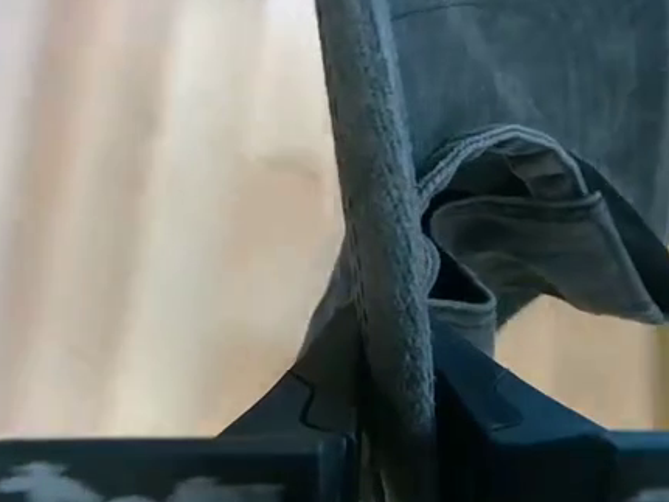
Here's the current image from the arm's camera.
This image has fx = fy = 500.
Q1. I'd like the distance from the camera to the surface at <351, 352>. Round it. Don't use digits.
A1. Three inches

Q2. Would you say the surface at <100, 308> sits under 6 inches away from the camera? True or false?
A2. False

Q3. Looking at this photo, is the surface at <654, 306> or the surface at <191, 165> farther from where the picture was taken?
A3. The surface at <191, 165>

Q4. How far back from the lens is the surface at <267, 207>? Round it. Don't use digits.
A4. Ten inches

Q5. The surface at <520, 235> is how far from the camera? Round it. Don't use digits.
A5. Six inches

